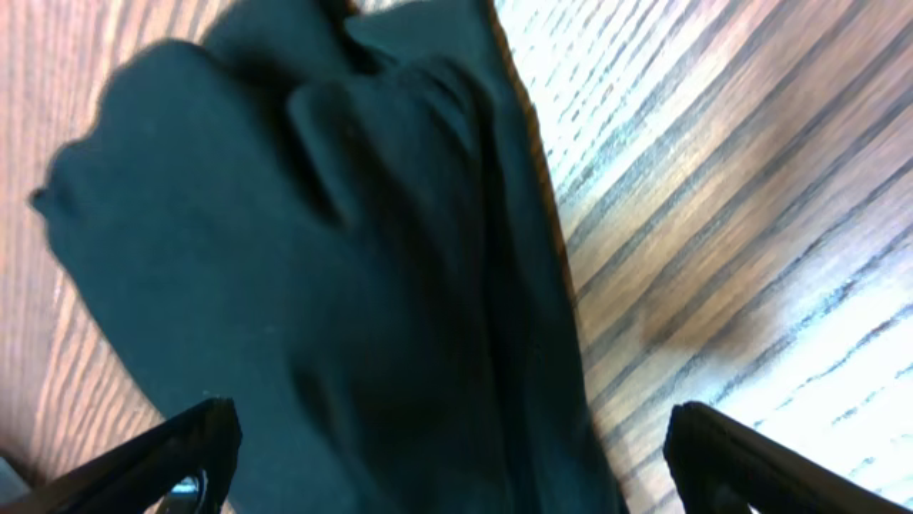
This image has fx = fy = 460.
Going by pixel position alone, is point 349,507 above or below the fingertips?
below
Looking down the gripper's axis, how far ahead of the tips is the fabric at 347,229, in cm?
approximately 2.9 centimeters
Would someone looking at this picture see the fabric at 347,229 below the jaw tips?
no
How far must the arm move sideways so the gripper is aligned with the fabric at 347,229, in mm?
left: 25 millimeters
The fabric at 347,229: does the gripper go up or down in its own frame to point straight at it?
up
